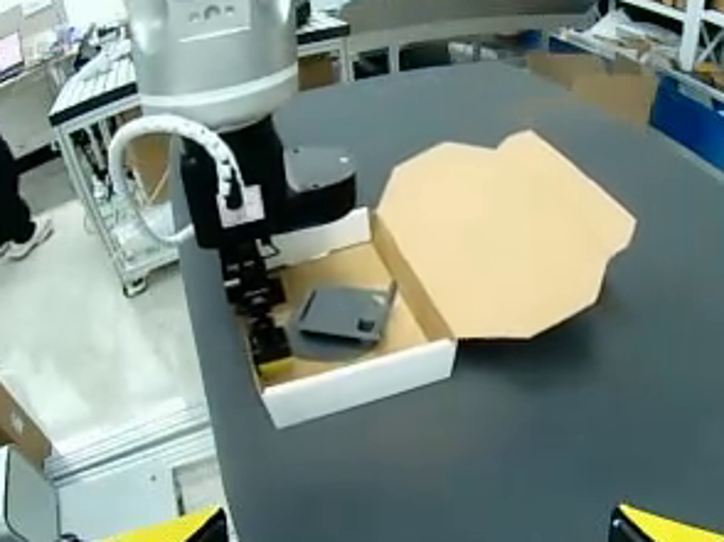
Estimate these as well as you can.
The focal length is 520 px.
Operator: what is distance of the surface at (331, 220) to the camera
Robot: 37.4 centimeters
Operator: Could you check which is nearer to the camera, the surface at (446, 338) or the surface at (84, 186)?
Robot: the surface at (446, 338)
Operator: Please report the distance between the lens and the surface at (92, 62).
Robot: 162.5 centimeters
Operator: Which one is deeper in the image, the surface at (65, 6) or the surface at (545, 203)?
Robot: the surface at (65, 6)
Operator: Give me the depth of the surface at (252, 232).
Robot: 34.6 centimeters
